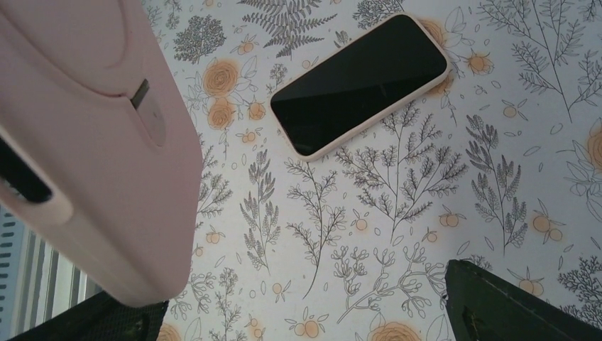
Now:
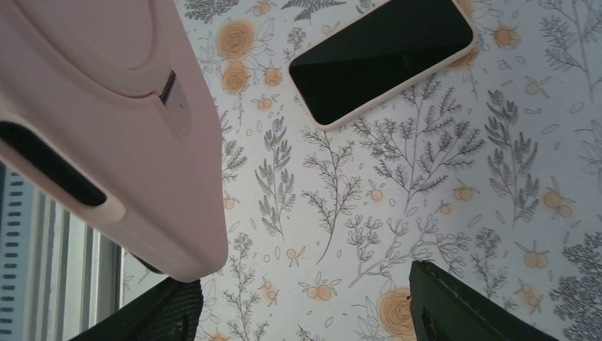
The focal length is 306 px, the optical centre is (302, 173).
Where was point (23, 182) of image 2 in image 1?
[15, 223]
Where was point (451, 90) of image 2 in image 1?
[430, 116]
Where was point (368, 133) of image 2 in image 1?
[350, 162]
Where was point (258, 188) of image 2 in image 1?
[244, 221]
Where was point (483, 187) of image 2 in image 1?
[469, 213]
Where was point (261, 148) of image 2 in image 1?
[246, 181]
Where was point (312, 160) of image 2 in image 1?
[296, 191]
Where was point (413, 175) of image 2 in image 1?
[397, 202]
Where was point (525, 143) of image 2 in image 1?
[508, 166]
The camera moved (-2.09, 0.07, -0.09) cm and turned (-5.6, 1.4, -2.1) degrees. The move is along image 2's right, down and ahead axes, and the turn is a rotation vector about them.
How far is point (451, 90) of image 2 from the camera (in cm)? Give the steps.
Same point in image 1: (430, 116)
Lens distortion: small
Without the rotation = (430, 116) rotated by (5.6, -1.4, 2.1) degrees = (427, 90)
Parallax in x = 427 - 451 = -24 px
Pixels from centre = 427 - 302 = 125 px
Depth = (focal length * move right - pixels from centre * move ahead) / parallax = (306 * (-2.09) - 125 * (-0.09)) / (-24) = (-639.54 - (-11.25)) / (-24) = -628.29 / (-24) = 26.2 cm
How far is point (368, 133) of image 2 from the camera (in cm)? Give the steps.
Same point in image 1: (350, 162)
Lens distortion: small
Without the rotation = (350, 162) rotated by (5.6, -1.4, 2.1) degrees = (344, 134)
Parallax in x = 344 - 368 = -24 px
Pixels from centre = 344 - 302 = 42 px
Depth = (focal length * move right - pixels from centre * move ahead) / parallax = (306 * (-2.09) - 42 * (-0.09)) / (-24) = (-639.54 - (-3.78)) / (-24) = -635.76 / (-24) = 26.5 cm
